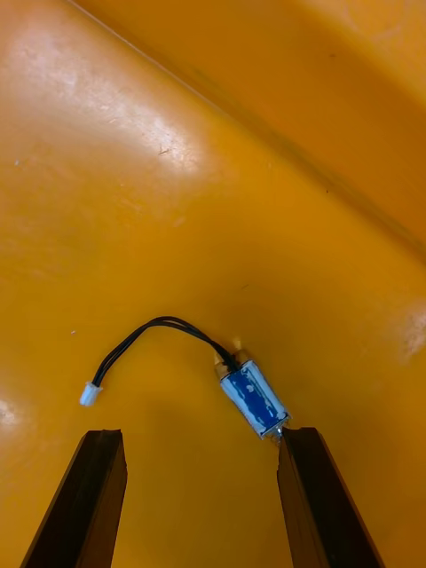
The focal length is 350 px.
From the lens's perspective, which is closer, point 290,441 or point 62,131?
point 290,441

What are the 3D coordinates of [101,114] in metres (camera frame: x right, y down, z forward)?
(-0.037, -0.058, 0.125)

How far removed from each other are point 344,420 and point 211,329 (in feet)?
0.234

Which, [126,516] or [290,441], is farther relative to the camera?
[126,516]

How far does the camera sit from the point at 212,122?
127 millimetres

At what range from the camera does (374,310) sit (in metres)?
0.142

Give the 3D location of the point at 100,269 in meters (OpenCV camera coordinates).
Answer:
(-0.040, -0.002, 0.134)

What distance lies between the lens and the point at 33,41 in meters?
0.119

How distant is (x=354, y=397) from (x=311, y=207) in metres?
0.083

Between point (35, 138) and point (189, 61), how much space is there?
0.061m

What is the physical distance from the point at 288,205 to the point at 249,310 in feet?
0.142

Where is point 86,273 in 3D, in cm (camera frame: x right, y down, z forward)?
(-4.5, -0.1, 13.4)

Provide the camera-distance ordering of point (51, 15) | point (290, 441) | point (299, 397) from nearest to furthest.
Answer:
point (290, 441)
point (51, 15)
point (299, 397)

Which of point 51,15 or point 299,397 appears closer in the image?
point 51,15

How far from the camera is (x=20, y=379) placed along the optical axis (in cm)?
13.9

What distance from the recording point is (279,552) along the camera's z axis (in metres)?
0.159

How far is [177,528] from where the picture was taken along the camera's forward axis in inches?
6.08

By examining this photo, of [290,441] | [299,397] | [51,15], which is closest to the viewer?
[290,441]

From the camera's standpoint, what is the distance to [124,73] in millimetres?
123

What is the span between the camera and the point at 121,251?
13.3cm

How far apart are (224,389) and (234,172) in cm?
8.1

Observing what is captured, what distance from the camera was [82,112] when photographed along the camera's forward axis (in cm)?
12.4
